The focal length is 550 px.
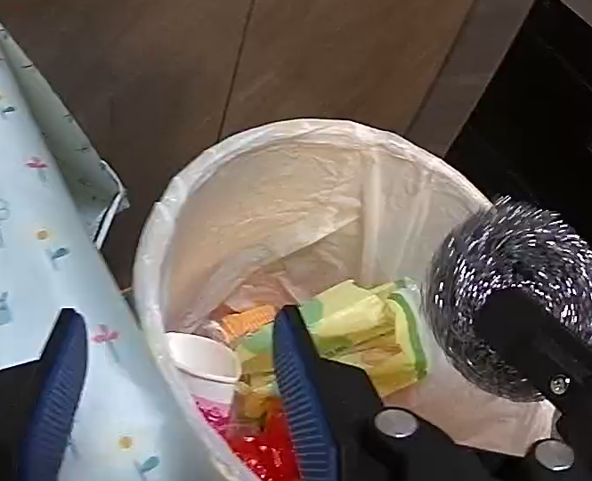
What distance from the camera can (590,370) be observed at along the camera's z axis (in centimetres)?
12.6

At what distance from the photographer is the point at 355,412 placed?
0.09 meters

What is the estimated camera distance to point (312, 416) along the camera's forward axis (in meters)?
0.10

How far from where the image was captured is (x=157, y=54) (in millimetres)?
531

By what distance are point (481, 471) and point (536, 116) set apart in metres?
0.93

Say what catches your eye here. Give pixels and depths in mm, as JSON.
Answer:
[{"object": "yellow-green wrapper", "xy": [372, 325], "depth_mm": 354}, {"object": "pink paper cup", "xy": [207, 370], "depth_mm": 310}, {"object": "bin", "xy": [265, 169], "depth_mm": 338}]

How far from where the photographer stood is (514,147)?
95.4cm

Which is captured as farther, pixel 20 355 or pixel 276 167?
pixel 276 167

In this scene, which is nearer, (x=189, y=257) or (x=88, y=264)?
(x=88, y=264)

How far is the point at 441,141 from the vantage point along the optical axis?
3.555 feet

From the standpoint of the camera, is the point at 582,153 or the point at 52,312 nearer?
the point at 52,312

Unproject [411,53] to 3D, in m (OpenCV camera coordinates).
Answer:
(0.204, -0.304, 0.875)

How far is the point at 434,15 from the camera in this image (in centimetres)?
82.2

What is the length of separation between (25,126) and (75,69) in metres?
0.26

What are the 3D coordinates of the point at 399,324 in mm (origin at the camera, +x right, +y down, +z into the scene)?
(68, 55, 350)

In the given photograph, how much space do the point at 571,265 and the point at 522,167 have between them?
34.10 inches

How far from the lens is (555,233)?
0.17m

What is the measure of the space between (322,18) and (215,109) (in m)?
0.18
